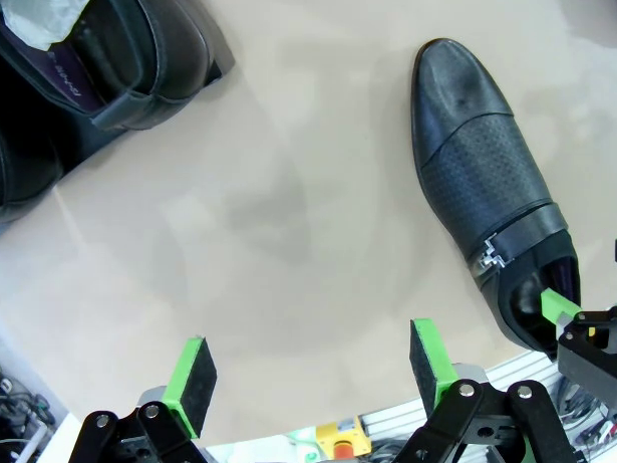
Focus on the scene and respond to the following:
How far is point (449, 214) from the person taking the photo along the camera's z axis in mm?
266

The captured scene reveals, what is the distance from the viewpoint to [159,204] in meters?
0.311

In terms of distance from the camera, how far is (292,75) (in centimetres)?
27.1

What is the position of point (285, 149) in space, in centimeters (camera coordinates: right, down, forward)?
(-1.9, -6.7, 29.2)

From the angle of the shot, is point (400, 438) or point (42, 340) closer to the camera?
point (42, 340)

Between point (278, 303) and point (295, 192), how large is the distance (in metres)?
0.109

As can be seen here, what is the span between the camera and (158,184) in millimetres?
305

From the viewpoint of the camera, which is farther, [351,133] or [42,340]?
[42,340]

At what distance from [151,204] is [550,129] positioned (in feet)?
1.225

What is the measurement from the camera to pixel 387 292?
1.095 feet

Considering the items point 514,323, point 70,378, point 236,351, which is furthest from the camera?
point 70,378

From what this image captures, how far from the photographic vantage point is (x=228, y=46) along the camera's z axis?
0.264 m

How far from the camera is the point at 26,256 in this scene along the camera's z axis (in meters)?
0.337

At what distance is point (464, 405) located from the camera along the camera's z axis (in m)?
0.085

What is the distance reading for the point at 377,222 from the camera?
1.019 feet

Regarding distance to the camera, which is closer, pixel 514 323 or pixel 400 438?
pixel 514 323

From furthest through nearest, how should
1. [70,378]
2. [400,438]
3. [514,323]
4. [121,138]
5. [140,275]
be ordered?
1. [400,438]
2. [70,378]
3. [140,275]
4. [121,138]
5. [514,323]

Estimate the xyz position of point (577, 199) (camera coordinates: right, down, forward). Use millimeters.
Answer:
(270, -33, 295)

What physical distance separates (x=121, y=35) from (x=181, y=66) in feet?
0.108

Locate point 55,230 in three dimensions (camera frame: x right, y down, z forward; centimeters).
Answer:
(-27.0, -0.2, 32.4)

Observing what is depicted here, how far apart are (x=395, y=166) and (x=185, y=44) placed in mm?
197

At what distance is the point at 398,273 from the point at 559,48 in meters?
0.266

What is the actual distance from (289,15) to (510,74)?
0.632 feet
